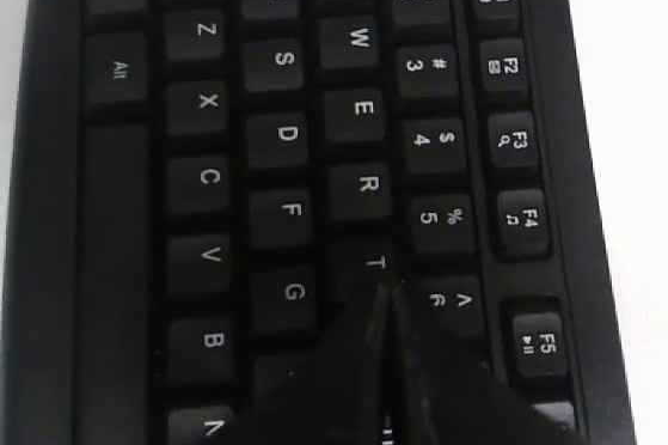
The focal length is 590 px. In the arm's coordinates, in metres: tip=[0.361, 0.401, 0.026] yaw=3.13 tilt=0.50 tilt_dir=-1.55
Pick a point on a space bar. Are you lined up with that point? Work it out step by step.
Space bar: at (110, 427)
Going straight down, the gripper lands at: (388, 349)
Error right in the image ≈ -0.060 m
Error up in the image ≈ -0.017 m
Image right, in the arm's axes = (cos(yaw), sin(yaw)) = (cos(3.13), sin(3.13)) = (-1.000, 0.012)
Image up, in the arm's axes = (-sin(yaw), cos(yaw)) = (-0.012, -1.000)
Move = error right × image right + error up × image up = -0.060 × (-1.000, 0.012) + (-0.017) × (-0.012, -1.000) = (0.060, 0.016) m
Target = tip + move = (0.361, 0.401) + (0.060, 0.016) = (0.421, 0.417) m
Distance to move = √(0.060² + 0.016²) = 0.062 m
Lined up (within 0.02 m)? 0.062 ≥ 0.02, so no
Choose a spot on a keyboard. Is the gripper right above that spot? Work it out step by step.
Keyboard: at (275, 119)
Going straight down, the gripper lands at: (388, 349)
Error right in the image ≈ -0.028 m
Error up in the image ≈ 0.054 m
Image right, in the arm's axes = (cos(yaw), sin(yaw)) = (cos(3.13), sin(3.13)) = (-1.000, 0.012)
Image up, in the arm's axes = (-sin(yaw), cos(yaw)) = (-0.012, -1.000)
Move = error right × image right + error up × image up = -0.028 × (-1.000, 0.012) + 0.054 × (-0.012, -1.000) = (0.027, -0.054) m
Target = tip + move = (0.361, 0.401) + (0.027, -0.054) = (0.388, 0.347) m
Distance to move = √(0.027² + (-0.054)²) = 0.060 m
Lined up (within 0.02 m)? 0.060 ≥ 0.02, so no
